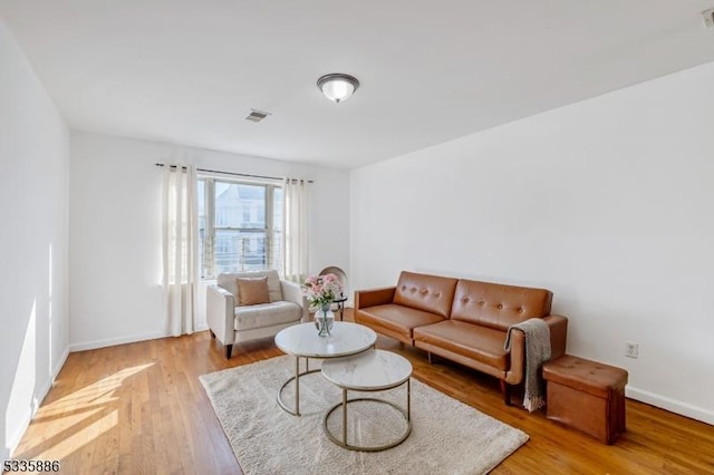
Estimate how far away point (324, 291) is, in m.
2.721
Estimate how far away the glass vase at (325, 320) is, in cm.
269.9
